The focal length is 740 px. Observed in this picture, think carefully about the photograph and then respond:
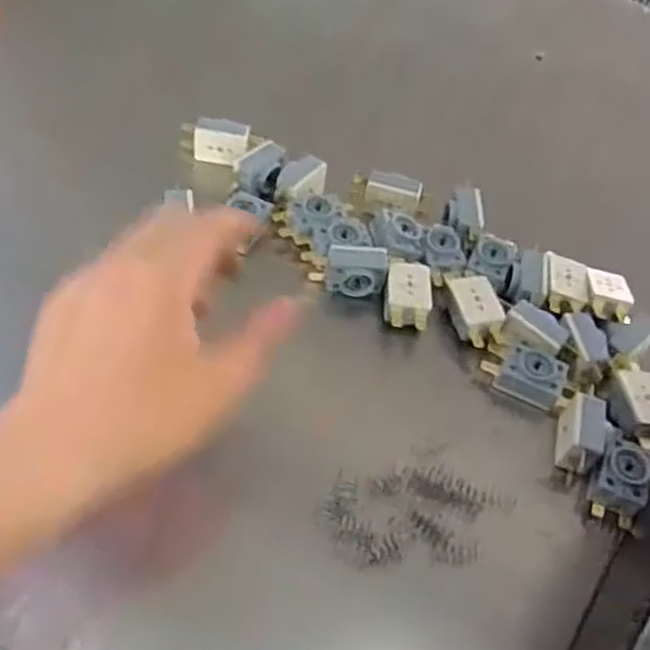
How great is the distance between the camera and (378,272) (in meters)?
0.470

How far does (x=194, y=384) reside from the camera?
0.317 meters

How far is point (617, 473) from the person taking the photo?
0.405 m

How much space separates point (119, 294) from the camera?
30.6 centimetres

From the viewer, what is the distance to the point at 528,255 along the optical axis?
50.0 cm

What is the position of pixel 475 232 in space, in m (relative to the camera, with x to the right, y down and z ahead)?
(0.103, -0.064, 0.507)

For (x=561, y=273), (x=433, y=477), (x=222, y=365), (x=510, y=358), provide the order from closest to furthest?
(x=222, y=365), (x=433, y=477), (x=510, y=358), (x=561, y=273)

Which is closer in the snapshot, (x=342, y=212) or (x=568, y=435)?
(x=568, y=435)

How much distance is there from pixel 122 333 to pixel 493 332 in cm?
25.1

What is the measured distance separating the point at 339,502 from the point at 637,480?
0.165 m

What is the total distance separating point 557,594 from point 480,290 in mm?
188

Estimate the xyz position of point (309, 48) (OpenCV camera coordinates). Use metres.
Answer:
(-0.018, -0.320, 0.850)

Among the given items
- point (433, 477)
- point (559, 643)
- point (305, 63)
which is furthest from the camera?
point (305, 63)

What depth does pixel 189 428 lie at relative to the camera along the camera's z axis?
12.45 inches

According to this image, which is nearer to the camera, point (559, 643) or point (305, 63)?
point (559, 643)

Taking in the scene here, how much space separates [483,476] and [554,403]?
0.245 feet

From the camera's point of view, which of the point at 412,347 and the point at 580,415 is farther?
the point at 412,347

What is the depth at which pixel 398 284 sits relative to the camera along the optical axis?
18.37 inches

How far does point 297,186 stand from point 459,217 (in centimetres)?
11.5

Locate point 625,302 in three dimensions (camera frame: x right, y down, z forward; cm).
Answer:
(19.3, -1.5, 47.5)

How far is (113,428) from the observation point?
0.300 meters

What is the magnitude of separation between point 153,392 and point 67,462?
0.142 ft

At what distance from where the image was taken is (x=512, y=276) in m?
0.488
